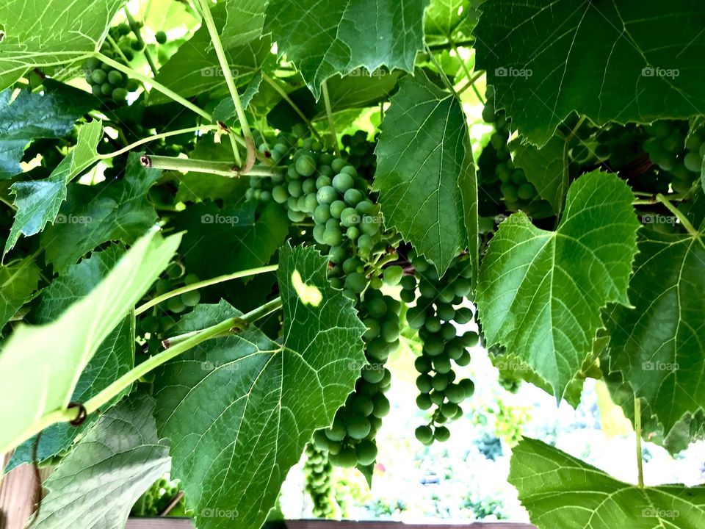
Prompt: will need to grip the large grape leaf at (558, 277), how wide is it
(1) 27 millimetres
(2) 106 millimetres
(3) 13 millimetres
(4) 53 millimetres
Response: (2) 106 millimetres

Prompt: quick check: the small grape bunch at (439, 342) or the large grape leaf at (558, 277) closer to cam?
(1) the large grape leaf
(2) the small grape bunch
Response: (1) the large grape leaf

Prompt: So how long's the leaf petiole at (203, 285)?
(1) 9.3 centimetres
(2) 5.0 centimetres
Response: (1) 9.3 centimetres

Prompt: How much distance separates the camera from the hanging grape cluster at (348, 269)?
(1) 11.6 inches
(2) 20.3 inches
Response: (2) 20.3 inches

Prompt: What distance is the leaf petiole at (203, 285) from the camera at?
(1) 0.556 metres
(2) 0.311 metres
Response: (1) 0.556 metres

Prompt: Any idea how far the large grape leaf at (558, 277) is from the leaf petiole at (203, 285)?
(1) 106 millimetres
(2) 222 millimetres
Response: (2) 222 millimetres

